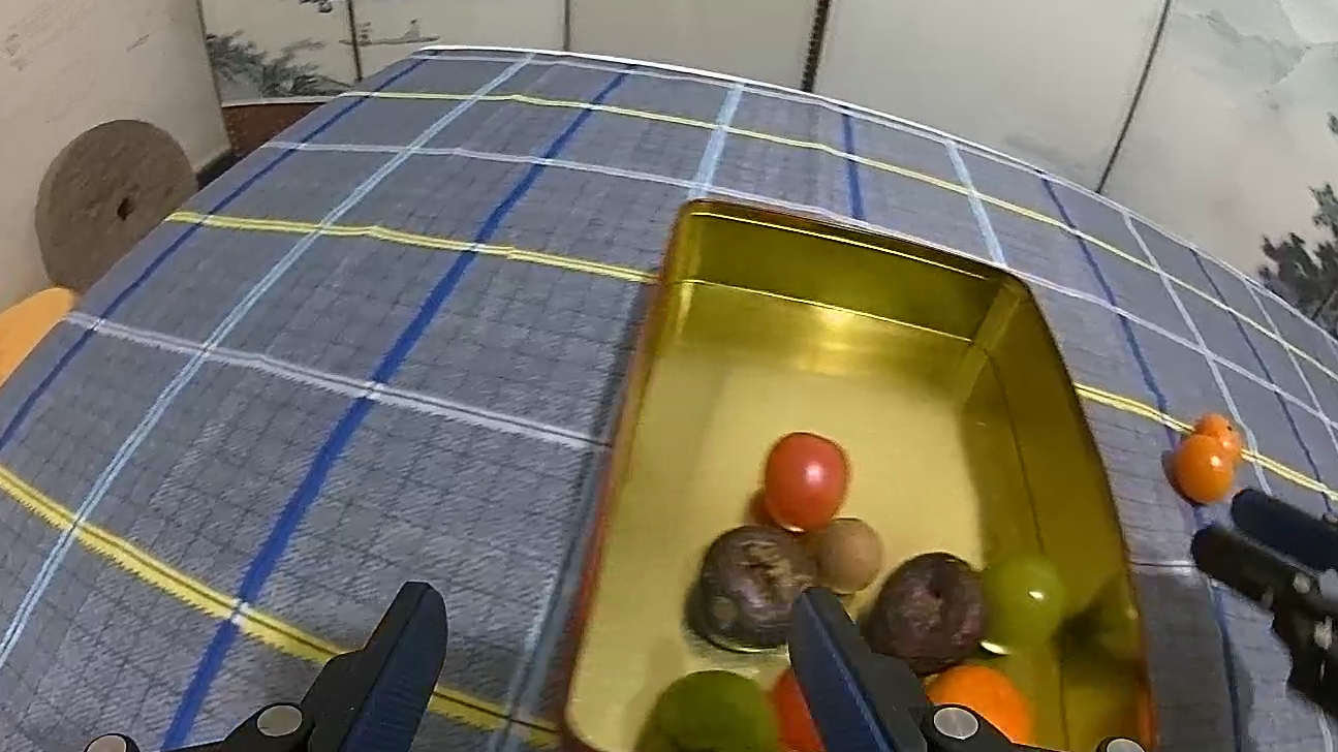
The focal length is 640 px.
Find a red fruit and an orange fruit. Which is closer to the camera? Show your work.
Red fruit: at (804, 484), depth ≈ 20.1 cm
Orange fruit: at (970, 685), depth ≈ 15.0 cm
Depths: 15.0 < 20.1
Closer to the camera: orange fruit
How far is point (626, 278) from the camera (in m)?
0.310
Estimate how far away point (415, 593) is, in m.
0.105
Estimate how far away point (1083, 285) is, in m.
0.353
